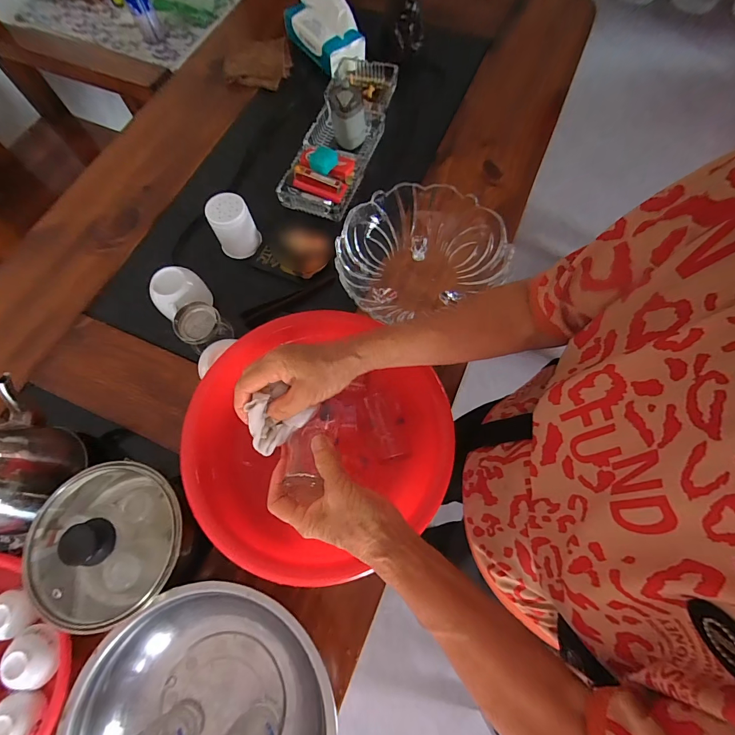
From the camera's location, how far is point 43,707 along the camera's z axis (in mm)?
409

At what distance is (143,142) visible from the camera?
2.315 ft

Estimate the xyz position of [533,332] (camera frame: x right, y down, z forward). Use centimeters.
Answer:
(16.3, -3.4, 36.4)

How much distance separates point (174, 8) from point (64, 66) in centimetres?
36.8

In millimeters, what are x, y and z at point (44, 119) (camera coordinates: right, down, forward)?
(-961, -739, 1118)

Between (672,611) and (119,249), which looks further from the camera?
(119,249)

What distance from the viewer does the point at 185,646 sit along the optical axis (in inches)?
16.77

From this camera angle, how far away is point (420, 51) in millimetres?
758

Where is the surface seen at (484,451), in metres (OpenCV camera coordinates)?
(0.133, 0.096, 0.419)

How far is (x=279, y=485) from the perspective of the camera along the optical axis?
1.137ft

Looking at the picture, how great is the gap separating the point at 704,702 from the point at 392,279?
0.500 m

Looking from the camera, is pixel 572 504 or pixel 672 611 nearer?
pixel 672 611

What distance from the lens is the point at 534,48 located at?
79.5cm

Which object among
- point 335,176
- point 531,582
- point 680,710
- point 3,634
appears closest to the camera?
point 680,710

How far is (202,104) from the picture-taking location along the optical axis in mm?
758

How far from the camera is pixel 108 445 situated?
55.1cm

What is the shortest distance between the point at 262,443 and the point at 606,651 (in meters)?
0.311

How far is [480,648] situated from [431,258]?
1.592 ft

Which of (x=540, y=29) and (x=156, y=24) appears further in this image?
(x=156, y=24)

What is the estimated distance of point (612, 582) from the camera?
23.5cm

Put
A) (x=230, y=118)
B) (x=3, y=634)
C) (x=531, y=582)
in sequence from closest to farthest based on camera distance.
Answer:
(x=531, y=582) → (x=3, y=634) → (x=230, y=118)

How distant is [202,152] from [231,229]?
10.89 inches

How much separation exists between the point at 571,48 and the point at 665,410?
0.942 m
